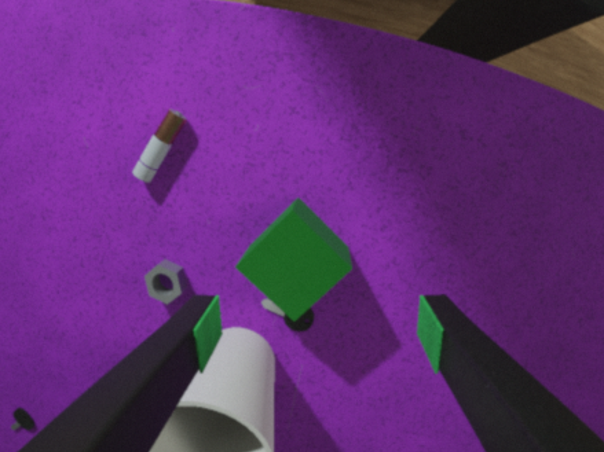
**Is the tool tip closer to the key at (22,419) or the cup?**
the cup

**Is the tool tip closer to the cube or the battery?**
the cube

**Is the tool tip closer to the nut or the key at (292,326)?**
the key

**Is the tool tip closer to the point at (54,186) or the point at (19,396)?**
the point at (54,186)

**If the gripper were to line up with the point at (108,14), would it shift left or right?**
left

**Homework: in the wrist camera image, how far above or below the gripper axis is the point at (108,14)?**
up by 16 centimetres

